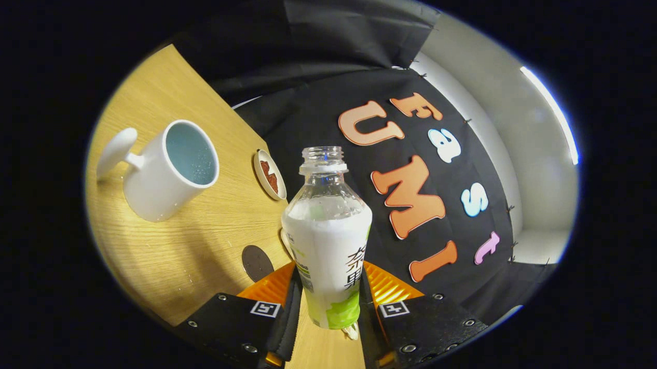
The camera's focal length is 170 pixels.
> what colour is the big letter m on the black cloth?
the letter m is orange.
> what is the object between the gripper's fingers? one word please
bottle
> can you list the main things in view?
a mug, a bottle, colourful letters, a small oval dish-like item, a dark round patch and gripper fingers
> For this image, determine the depth of the dark round coaster at pixel column 256, row 263. (in cm) Roughly is fine.
23
> Guess how far the point at column 275, row 227 is from the lens. (in cm) Roughly is fine.
38
